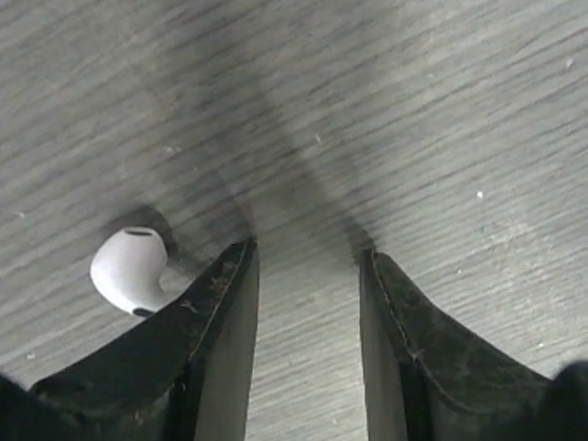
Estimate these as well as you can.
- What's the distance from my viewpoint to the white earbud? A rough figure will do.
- 14cm
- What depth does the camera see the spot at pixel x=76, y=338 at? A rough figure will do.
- 16cm
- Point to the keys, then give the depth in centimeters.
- not in view
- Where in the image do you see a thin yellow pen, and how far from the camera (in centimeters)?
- no thin yellow pen visible
